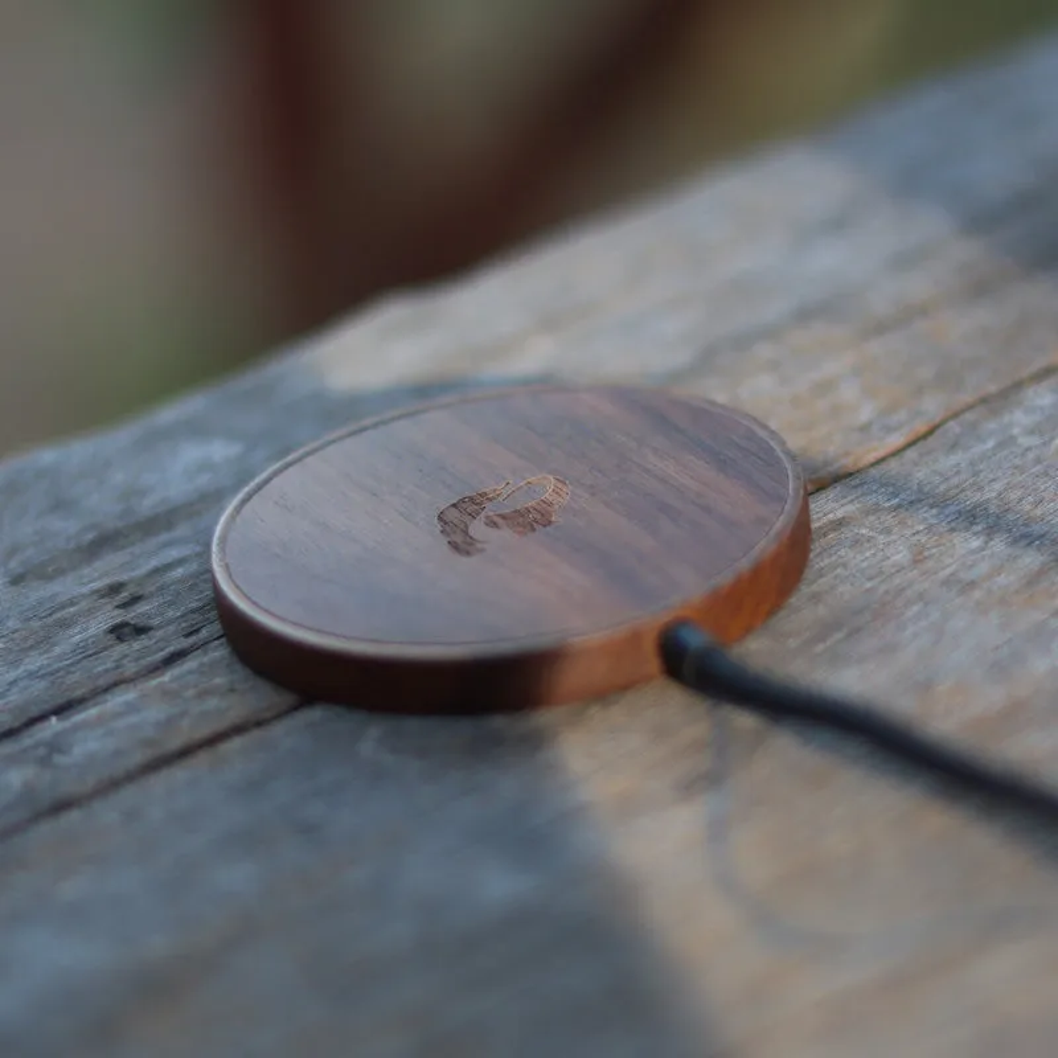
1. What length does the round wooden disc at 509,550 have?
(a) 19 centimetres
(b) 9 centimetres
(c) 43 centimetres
b
